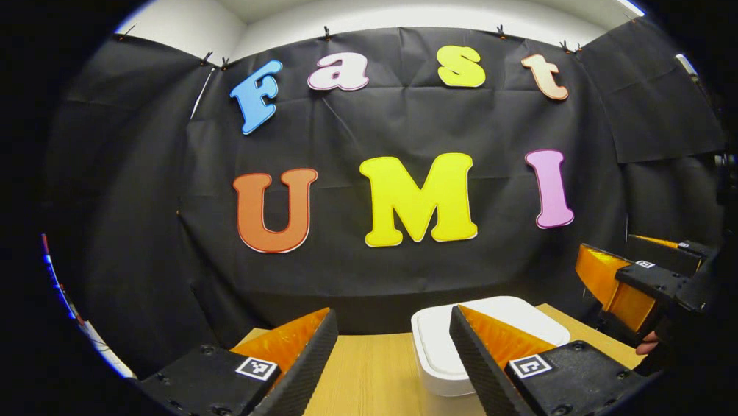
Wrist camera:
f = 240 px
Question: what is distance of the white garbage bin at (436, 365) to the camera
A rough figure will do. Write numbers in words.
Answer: nineteen centimetres

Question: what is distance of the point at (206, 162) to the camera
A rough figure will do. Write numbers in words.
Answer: sixty-seven centimetres

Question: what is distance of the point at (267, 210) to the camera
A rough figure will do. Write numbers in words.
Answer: sixty-seven centimetres

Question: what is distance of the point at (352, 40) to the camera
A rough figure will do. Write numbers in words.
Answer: sixty-six centimetres

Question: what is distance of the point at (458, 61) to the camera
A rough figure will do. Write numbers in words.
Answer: sixty-two centimetres

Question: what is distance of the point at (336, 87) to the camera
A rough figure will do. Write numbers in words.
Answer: sixty-seven centimetres

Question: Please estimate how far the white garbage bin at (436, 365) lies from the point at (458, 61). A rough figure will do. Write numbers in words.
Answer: ninety-two centimetres

